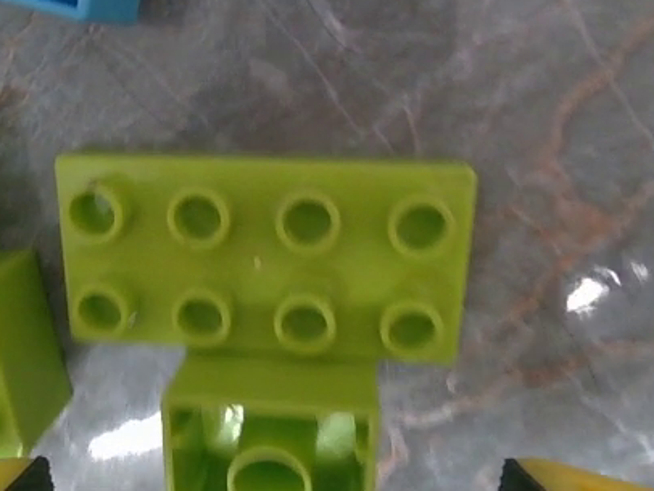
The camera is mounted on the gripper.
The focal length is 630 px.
[request] Where along the depth axis is the long yellow-green brick located at (x=266, y=272), counting from the camera in m?
[reply] 0.097 m
[request] Find the depth of the overturned yellow-green brick located at (x=269, y=490). I need it in m.
[reply] 0.099 m
[request] What's the z-distance of the spot at (x=113, y=358) from the camera in m?
[reply] 0.114 m
[request] distance camera the spot at (x=419, y=63)
I need it in m.
[reply] 0.097 m
